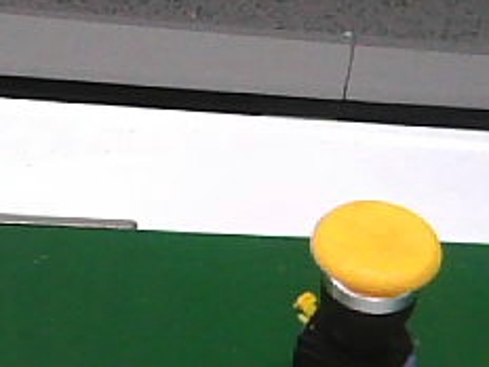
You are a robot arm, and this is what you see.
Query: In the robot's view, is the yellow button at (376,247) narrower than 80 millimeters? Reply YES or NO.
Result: YES
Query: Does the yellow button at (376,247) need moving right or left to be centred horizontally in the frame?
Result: left
